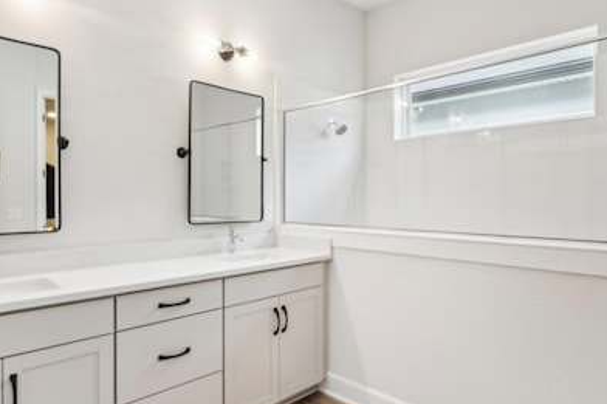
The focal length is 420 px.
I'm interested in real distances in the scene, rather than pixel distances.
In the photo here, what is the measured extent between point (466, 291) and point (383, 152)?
3.31ft

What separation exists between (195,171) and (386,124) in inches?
47.9

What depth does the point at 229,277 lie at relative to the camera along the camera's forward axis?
6.80ft

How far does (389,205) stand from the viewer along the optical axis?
252cm

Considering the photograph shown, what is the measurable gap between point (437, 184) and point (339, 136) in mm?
893

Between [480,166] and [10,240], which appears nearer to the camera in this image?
[10,240]

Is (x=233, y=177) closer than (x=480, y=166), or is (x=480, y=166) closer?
(x=480, y=166)

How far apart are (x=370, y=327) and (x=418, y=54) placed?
90.9 inches

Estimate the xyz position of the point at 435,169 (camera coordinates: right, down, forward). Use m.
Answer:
(0.74, -0.18, 2.36)

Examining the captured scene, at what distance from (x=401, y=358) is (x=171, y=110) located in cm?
192

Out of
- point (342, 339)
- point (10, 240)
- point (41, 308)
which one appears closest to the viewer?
point (41, 308)

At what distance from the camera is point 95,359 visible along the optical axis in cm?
160

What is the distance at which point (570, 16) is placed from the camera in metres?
2.77

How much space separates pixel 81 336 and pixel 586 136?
2257mm

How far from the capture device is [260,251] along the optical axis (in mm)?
2802

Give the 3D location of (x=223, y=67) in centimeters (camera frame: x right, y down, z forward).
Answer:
(-52, -88, 274)

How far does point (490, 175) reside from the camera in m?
2.15

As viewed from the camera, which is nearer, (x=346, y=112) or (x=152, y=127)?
(x=152, y=127)

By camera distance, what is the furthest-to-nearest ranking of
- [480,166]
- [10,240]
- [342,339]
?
[342,339], [480,166], [10,240]

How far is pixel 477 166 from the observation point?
220 centimetres

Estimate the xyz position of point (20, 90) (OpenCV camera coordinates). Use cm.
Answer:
(-129, -51, 189)

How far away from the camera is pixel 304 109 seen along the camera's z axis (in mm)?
3065

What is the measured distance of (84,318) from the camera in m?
1.58
